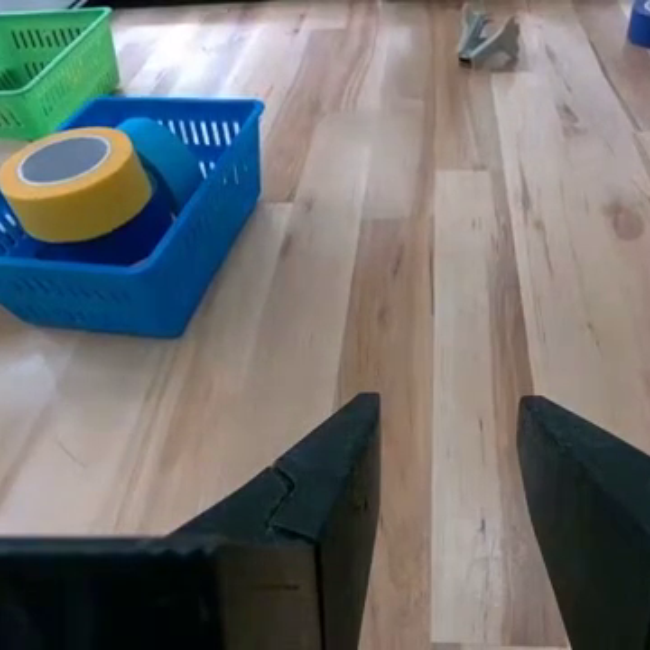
Which image half, right or left, should the arm drop a lid in so it is on the other side from the yellow tape roll?
Right.
Pushing it away from the image centre, which direction does the yellow tape roll go: left or right?
Left.
Were the photo reflected across its vertical midline, where would the blue basket at [138, 298] end up, right or left?
Right.
